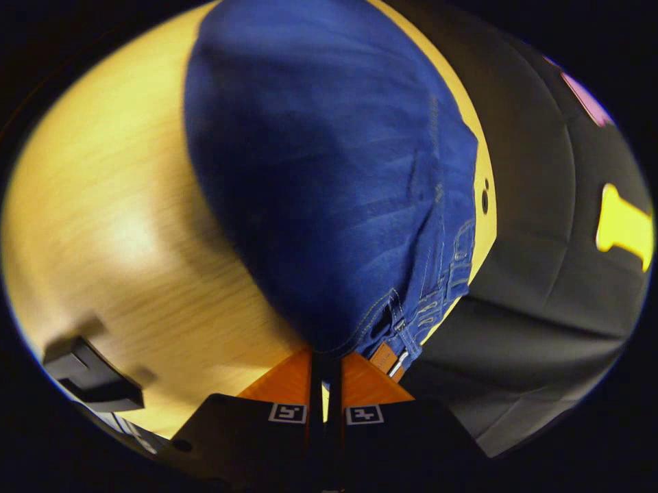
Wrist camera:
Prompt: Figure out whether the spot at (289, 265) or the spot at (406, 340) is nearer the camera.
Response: The spot at (289, 265)

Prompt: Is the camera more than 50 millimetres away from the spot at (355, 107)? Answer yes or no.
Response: Yes

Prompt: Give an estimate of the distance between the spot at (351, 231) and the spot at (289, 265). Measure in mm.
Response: 32 millimetres

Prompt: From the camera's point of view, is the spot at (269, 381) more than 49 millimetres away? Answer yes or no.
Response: Yes

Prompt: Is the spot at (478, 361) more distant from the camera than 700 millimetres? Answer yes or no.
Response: No

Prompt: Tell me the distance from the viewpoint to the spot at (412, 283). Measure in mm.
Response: 137 millimetres

